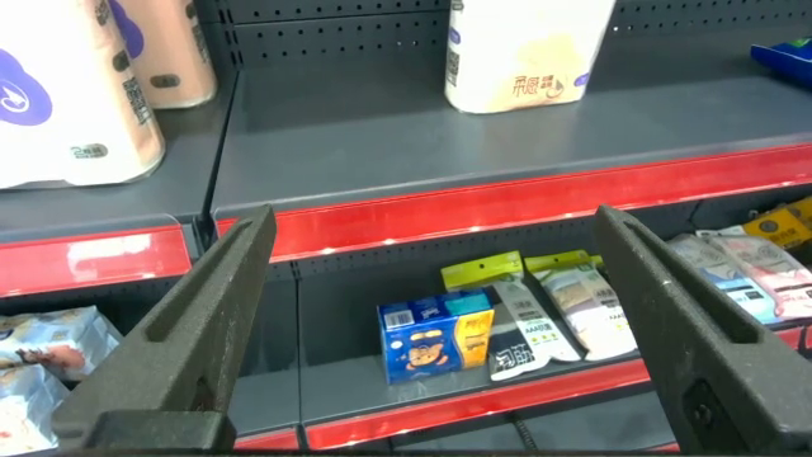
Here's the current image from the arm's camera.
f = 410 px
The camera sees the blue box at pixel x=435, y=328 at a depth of 582 mm.
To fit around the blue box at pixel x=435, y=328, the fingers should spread 161 mm.
